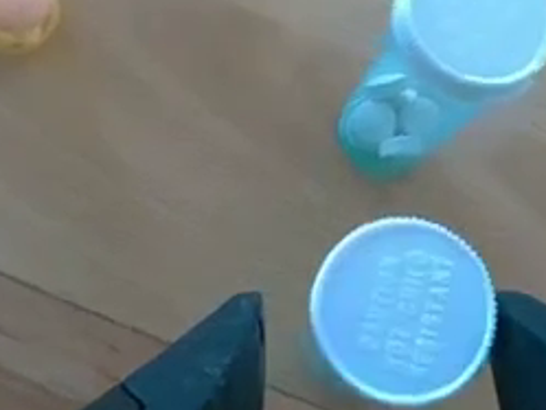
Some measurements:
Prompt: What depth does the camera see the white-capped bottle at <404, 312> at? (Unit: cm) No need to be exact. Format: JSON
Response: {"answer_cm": 10}

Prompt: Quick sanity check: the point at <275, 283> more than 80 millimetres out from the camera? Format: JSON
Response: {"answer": true}

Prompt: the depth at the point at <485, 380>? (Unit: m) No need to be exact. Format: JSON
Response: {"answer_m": 0.16}

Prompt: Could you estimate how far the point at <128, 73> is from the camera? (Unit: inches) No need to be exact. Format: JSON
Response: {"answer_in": 7}

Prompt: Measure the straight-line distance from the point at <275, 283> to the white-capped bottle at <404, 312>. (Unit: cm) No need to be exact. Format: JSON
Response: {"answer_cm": 7}

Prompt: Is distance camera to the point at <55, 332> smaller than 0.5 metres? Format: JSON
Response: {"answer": true}

